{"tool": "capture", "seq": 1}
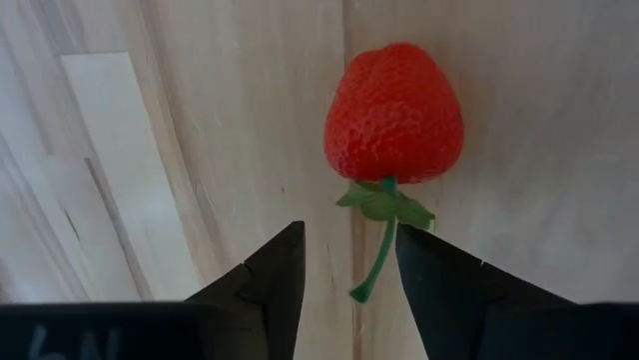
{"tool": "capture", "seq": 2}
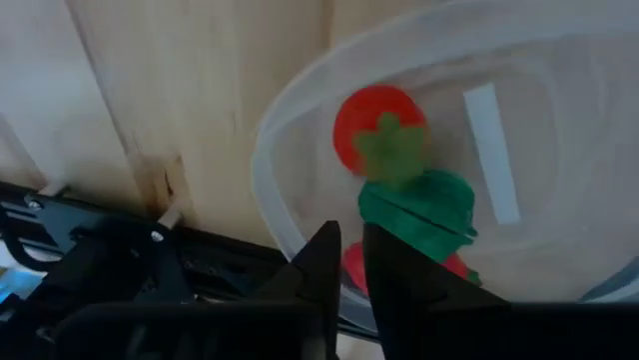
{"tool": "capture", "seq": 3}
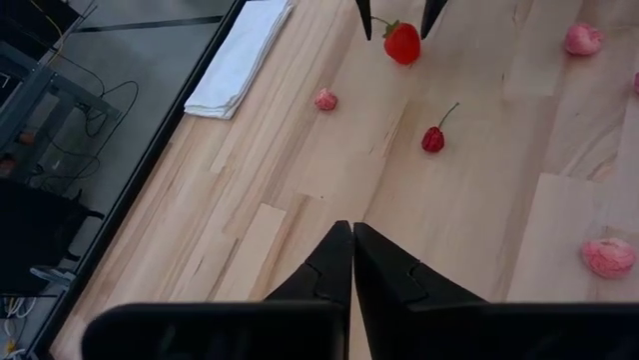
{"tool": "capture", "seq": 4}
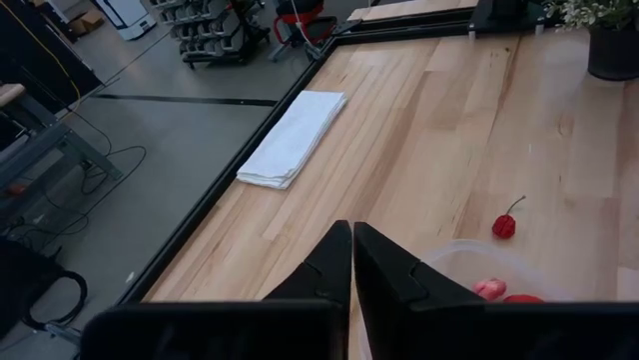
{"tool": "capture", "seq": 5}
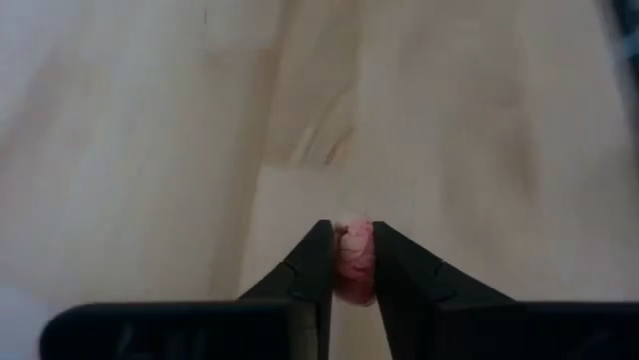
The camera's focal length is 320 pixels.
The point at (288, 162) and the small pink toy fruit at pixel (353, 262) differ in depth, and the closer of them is the small pink toy fruit at pixel (353, 262).
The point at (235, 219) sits 0.161 m from the camera.
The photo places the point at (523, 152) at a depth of 0.177 m.
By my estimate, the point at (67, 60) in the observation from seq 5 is 0.197 m from the camera.
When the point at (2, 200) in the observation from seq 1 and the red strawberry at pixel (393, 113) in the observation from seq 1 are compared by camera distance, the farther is the point at (2, 200) in the observation from seq 1.
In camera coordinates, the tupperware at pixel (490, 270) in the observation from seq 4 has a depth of 0.338 m.
